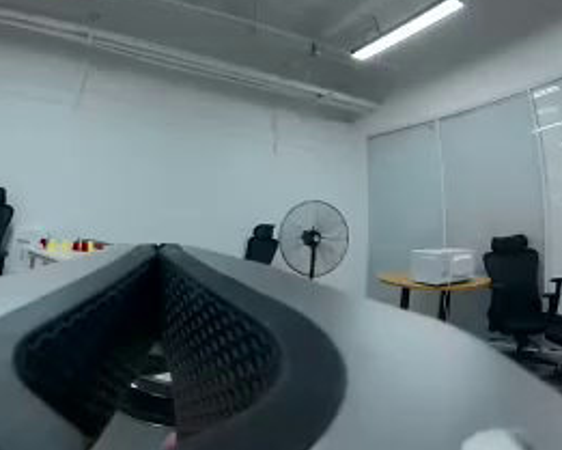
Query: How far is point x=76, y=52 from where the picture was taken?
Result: 2.68 meters
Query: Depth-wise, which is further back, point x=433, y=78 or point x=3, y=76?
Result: Point x=433, y=78
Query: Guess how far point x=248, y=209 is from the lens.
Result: 3.99 meters
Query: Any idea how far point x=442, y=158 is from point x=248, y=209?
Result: 2.36 meters
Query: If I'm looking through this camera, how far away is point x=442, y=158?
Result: 3.95 meters
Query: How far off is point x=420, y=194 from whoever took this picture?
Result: 4.21 meters
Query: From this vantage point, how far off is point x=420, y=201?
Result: 4.21 meters
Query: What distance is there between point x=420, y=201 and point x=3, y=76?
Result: 5.04 meters
